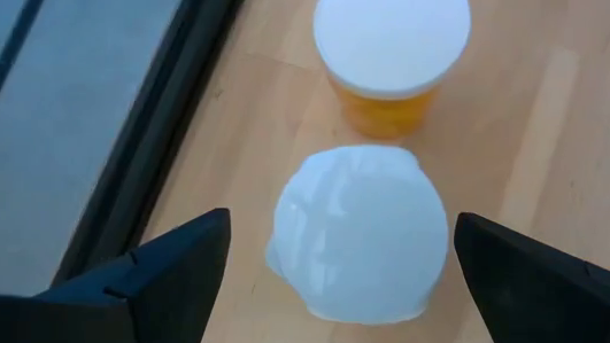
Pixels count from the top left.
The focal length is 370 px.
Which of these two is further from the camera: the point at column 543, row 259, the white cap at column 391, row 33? the white cap at column 391, row 33
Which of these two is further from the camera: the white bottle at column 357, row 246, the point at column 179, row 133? the point at column 179, row 133
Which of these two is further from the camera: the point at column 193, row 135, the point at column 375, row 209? the point at column 193, row 135
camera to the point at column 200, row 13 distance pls 18.2 cm
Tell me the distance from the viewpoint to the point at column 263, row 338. 16.5 cm
